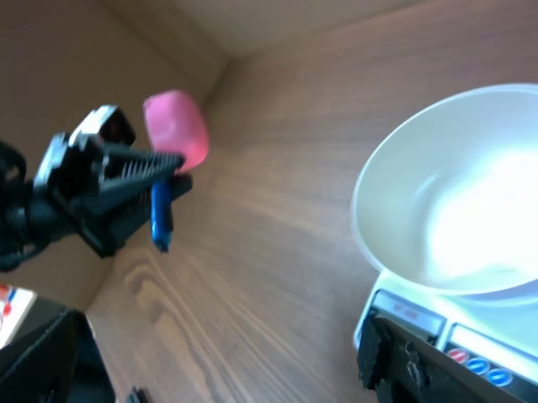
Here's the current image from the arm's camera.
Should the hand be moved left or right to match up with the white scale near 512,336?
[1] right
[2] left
1
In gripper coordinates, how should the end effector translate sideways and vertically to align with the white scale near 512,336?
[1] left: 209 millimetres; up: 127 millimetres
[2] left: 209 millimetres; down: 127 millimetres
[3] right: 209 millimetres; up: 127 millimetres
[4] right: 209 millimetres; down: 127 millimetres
4
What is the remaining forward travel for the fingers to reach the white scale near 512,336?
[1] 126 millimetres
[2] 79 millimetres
1
